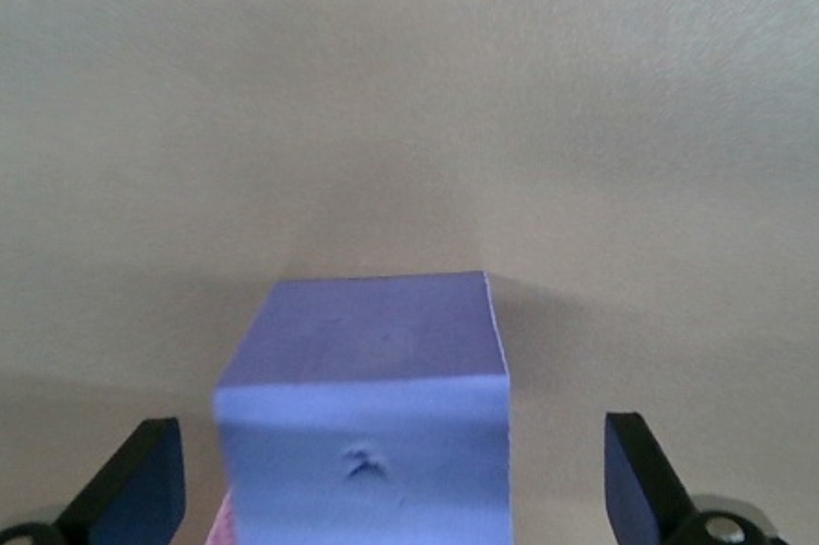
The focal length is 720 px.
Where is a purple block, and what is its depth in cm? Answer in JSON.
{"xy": [360, 397], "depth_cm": 14.4}
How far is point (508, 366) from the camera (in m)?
0.207
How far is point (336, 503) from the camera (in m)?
0.148
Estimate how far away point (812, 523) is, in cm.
21.8
